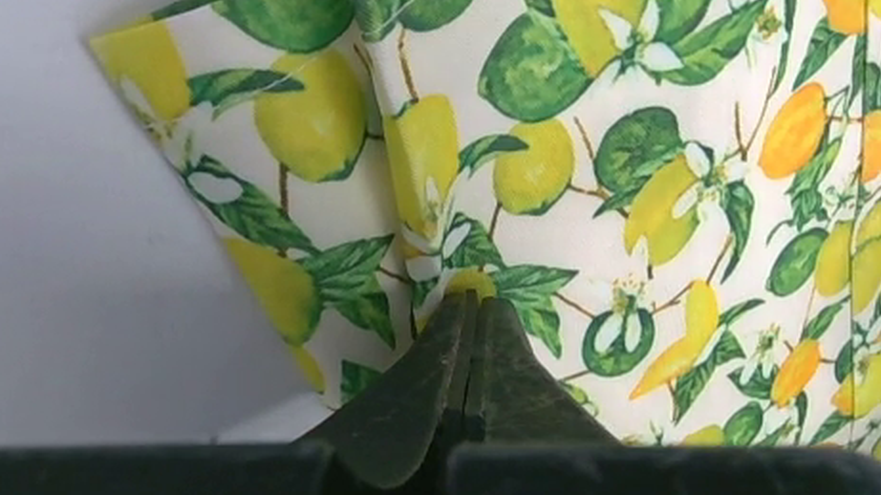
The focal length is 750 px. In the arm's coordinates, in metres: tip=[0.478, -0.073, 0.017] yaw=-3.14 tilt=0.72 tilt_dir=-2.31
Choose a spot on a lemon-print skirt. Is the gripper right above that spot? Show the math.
Lemon-print skirt: at (700, 62)
Spot straight below the gripper: (478, 308)
Error right in the image ≈ 0.051 m
Error up in the image ≈ 0.045 m
Image right, in the arm's axes = (cos(yaw), sin(yaw)) = (cos(-3.14), sin(-3.14)) = (-1.000, -0.002)
Image up, in the arm's axes = (-sin(yaw), cos(yaw)) = (0.002, -1.000)
Move = error right × image right + error up × image up = 0.051 × (-1.000, -0.002) + 0.045 × (0.002, -1.000) = (-0.051, -0.045) m
New position = tip + move = (0.478, -0.073) + (-0.051, -0.045) = (0.427, -0.118) m
Distance to move = √((-0.051)² + (-0.045)²) = 0.068 m
Lined up (within 0.02 m)? 0.068 ≥ 0.02, so no
